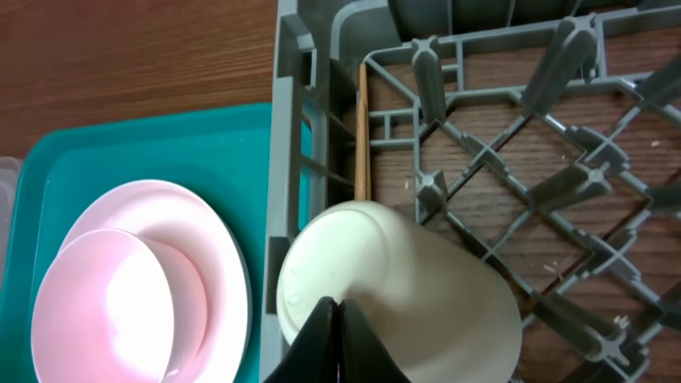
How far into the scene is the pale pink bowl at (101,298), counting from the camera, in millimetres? About 267 millimetres
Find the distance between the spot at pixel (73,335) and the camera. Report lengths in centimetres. About 24.6 centimetres
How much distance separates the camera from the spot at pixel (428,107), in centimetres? About 18.0 centimetres
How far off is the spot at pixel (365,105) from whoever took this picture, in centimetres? About 20.8 centimetres
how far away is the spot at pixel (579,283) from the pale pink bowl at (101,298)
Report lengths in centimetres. About 32.5 centimetres
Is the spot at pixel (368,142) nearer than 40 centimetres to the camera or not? Yes
